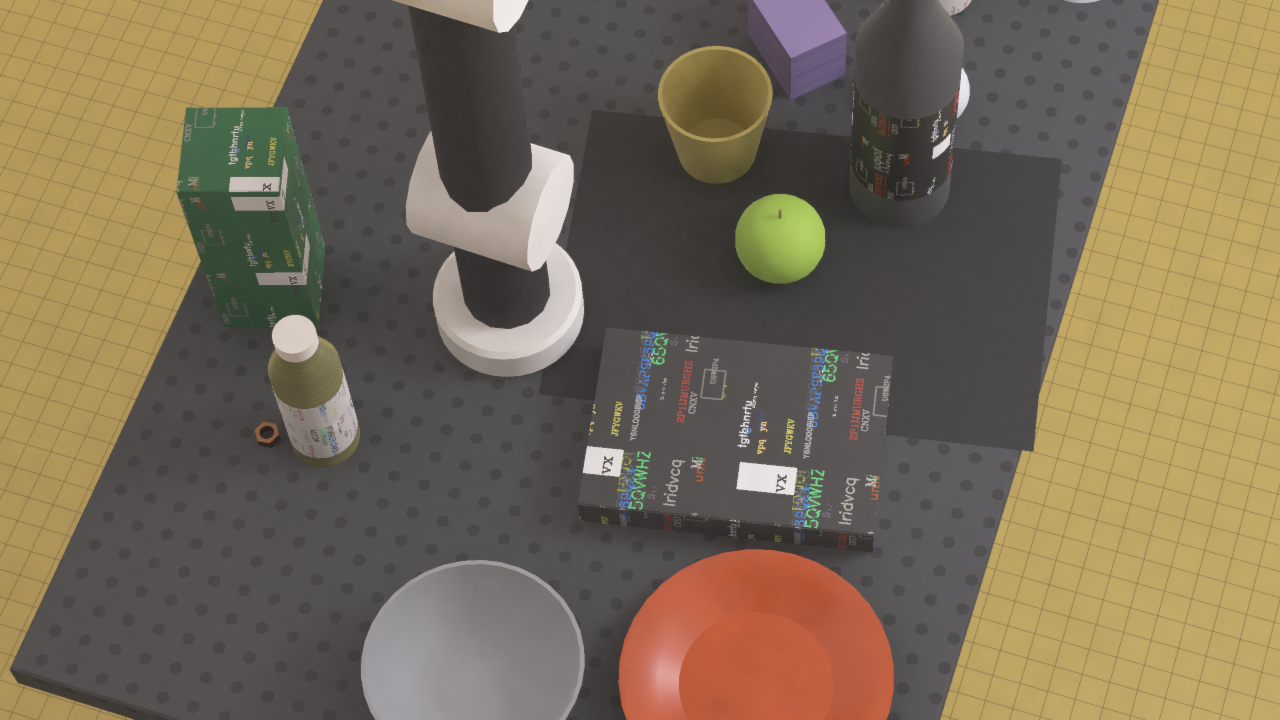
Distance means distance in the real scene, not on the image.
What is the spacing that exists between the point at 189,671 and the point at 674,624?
0.342m

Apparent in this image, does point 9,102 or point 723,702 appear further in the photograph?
point 9,102

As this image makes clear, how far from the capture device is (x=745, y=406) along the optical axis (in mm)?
2037

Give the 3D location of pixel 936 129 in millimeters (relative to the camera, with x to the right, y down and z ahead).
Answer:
(212, -165, 2024)

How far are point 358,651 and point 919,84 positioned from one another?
558 millimetres

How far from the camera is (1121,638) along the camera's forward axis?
297.8 cm

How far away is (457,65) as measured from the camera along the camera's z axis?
69.79 inches

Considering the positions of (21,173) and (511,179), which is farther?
(21,173)

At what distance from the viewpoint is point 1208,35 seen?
3333 mm

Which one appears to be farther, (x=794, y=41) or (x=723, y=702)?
(x=794, y=41)

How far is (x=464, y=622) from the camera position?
198.8 cm

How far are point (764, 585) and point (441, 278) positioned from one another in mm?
336

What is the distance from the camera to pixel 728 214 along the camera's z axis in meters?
2.146

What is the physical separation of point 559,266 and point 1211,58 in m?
1.455

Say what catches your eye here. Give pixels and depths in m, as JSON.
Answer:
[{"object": "block", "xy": [798, 42], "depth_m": 2.149}, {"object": "bottle", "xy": [312, 394], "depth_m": 1.964}]

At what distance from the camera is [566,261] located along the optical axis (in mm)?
2092

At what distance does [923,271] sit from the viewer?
83.30 inches

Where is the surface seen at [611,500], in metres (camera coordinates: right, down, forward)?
(-0.020, 0.099, 2.006)
